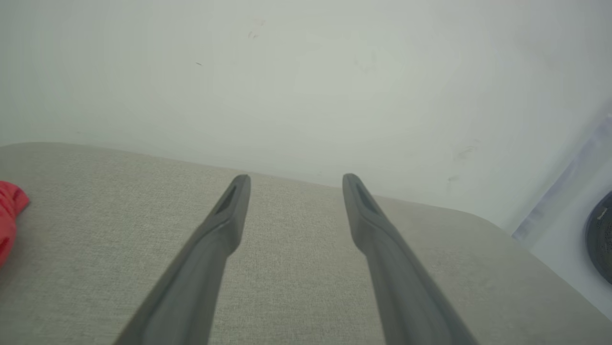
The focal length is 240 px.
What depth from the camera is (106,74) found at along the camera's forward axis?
1.683 ft

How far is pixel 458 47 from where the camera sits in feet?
2.02

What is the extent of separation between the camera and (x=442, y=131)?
72.0 centimetres

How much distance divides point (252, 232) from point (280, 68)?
41.3 cm

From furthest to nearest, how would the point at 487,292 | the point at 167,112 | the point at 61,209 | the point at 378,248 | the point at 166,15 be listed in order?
the point at 167,112 → the point at 166,15 → the point at 487,292 → the point at 61,209 → the point at 378,248

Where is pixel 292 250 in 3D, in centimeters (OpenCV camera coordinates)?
(-1.4, 11.1, 30.5)

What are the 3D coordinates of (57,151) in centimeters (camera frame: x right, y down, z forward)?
(-40.9, -2.3, 37.2)

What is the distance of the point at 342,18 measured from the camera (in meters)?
0.54

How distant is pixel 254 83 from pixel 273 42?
0.10m

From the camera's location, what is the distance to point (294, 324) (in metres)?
0.22

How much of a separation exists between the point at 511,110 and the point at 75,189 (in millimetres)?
1091

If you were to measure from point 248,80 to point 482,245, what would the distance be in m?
0.63

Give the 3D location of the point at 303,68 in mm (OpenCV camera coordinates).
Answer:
(0, -239, 576)

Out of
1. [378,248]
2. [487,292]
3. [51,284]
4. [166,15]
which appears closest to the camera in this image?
[378,248]

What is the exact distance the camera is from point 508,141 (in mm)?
781

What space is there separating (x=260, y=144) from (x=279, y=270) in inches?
16.63

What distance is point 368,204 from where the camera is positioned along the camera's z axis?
87 mm

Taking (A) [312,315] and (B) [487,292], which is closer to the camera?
(A) [312,315]

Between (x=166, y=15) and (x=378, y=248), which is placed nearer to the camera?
(x=378, y=248)

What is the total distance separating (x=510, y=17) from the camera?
0.60 meters

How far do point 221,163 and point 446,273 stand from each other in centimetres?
56.4

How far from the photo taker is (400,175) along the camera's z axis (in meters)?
0.77

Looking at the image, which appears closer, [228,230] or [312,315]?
[228,230]
